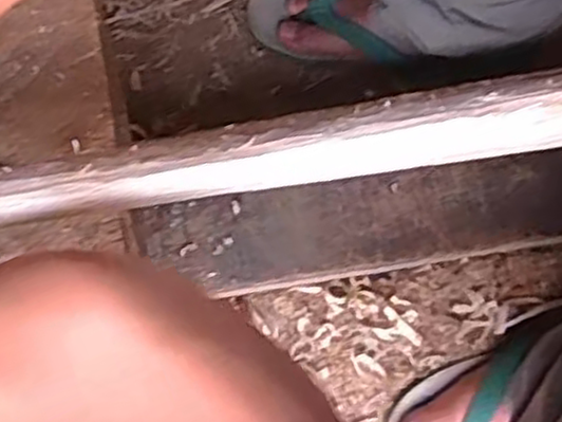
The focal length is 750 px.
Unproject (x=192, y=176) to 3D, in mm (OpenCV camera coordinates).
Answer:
(-27, -11, 219)

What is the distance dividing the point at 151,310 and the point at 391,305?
0.440 m

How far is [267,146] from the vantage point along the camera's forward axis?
223mm

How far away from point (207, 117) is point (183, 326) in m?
0.486

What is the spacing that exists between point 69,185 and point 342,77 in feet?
1.572

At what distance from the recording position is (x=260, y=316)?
23.16 inches

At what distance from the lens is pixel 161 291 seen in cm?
18.3

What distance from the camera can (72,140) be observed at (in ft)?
1.116

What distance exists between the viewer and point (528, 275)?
2.071 feet

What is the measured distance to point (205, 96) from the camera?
658 millimetres

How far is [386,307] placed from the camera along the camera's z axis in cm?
59.8

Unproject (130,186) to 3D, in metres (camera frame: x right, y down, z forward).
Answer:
(-0.045, -0.007, 0.216)

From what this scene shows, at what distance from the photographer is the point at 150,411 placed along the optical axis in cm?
17.1

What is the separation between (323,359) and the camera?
595 millimetres

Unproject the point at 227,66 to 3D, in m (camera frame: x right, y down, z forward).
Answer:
(-0.051, -0.131, 0.668)
